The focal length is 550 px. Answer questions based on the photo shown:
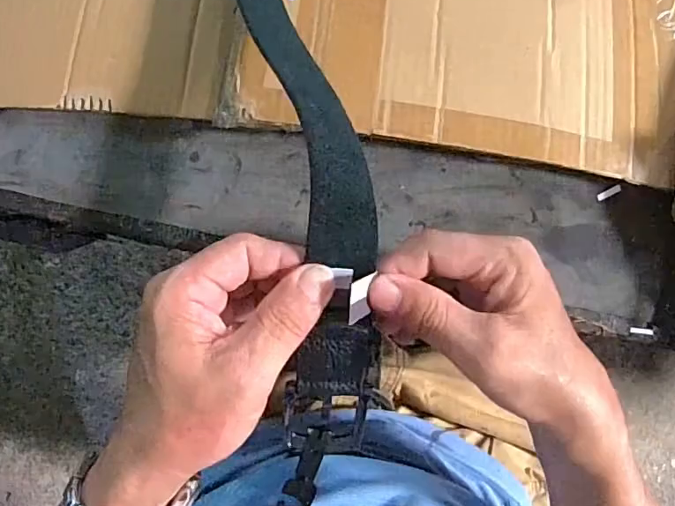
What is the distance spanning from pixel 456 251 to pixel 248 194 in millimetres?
150

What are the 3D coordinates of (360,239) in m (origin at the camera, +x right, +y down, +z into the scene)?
(0.010, -0.006, 0.246)

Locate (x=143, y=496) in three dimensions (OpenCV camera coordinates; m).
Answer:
(-0.085, 0.111, 0.217)

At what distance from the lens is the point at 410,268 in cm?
24.5

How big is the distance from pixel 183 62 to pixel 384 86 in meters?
0.133

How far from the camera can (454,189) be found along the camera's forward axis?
1.091 ft

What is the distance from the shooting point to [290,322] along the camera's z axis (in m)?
0.229

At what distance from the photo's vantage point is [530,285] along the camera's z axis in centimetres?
23.2

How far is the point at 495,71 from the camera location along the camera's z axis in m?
0.310

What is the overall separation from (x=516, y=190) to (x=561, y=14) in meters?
0.120

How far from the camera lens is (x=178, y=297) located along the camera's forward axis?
0.218 meters

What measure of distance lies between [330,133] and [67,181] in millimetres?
208

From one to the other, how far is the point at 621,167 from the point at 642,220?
4.2 cm

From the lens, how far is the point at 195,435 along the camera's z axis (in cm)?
20.9

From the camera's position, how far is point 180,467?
21.5cm

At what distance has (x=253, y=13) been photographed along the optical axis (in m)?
0.279

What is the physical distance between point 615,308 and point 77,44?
1.354 feet

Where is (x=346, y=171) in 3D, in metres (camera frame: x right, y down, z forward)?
(0.004, -0.037, 0.245)
